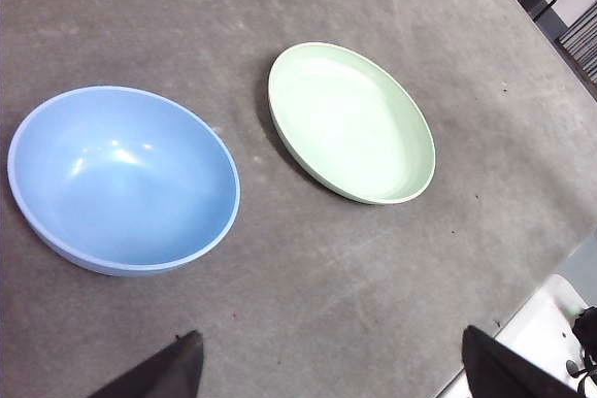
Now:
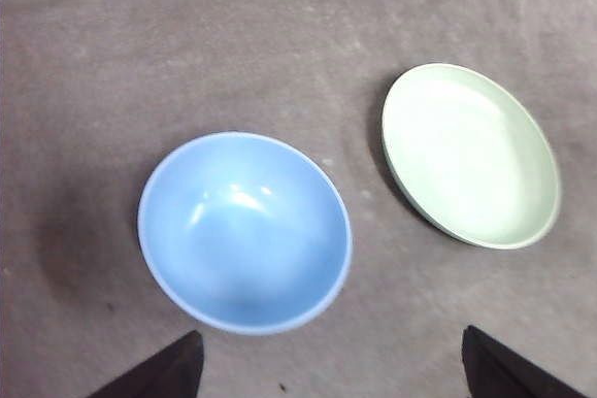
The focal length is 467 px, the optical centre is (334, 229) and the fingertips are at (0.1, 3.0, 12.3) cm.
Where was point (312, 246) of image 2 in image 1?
[200, 200]
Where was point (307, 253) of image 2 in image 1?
[195, 206]
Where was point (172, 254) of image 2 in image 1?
[49, 204]
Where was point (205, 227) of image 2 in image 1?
[85, 183]
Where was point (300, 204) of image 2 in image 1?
[188, 161]
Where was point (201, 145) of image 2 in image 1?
[76, 97]
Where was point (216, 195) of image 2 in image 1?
[97, 152]
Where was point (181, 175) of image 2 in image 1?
[56, 128]
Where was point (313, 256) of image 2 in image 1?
[201, 208]
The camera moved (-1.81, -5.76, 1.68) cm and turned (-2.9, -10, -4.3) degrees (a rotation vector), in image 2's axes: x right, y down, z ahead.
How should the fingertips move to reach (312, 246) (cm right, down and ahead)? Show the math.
Match in image 1: (200, 200)
Lens distortion: small
With the camera's turn undone = (200, 200) rotated by (2.9, 10, 4.3) degrees = (288, 171)
Disparity in y = 171 − 246 = -75 px
Pixels from centre = 171 − 229 = -58 px
Depth = (focal length × move down − pixels from centre × move ahead) ÷ disparity = (467 × (-5.76) − (-58) × 1.68) ÷ (-75) = (-2689.92 − (-97.44)) ÷ (-75) = -2592.48 ÷ (-75) = 34.6 cm
Right of the camera = (x − centre x) × depth ÷ focal length = (312 − 334) × 34.6 ÷ 467 = -1.6 cm
Down from the camera = (y − centre y) × depth ÷ focal length = (246 − 229) × 34.6 ÷ 467 = 1.3 cm
Offset = (right, down, depth) − fingertips = (-1.6, 1.3, 34.6) − (0.1, 3.0, 12.3) = (-1.7, -1.7, 22.3) cm
Between the fingers? no
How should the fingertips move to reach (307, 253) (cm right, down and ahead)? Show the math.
Match in image 1: (195, 206)
Lens distortion: small
With the camera's turn undone = (195, 206) rotated by (2.9, 10, 4.3) degrees = (283, 176)
Disparity in y = 176 − 253 = -77 px
Pixels from centre = 176 − 229 = -53 px
Depth = (focal length × move down − pixels from centre × move ahead) ÷ disparity = (467 × (-5.76) − (-53) × 1.68) ÷ (-77) = (-2689.92 − (-89.04)) ÷ (-77) = -2600.88 ÷ (-77) = 33.8 cm
Right of the camera = (x − centre x) × depth ÷ focal length = (307 − 334) × 33.8 ÷ 467 = -2.0 cm
Down from the camera = (y − centre y) × depth ÷ focal length = (253 − 229) × 33.8 ÷ 467 = 1.7 cm
Offset = (right, down, depth) − fingertips = (-2.0, 1.7, 33.8) − (0.1, 3.0, 12.3) = (-2.1, -1.3, 21.5) cm
Between the fingers? no
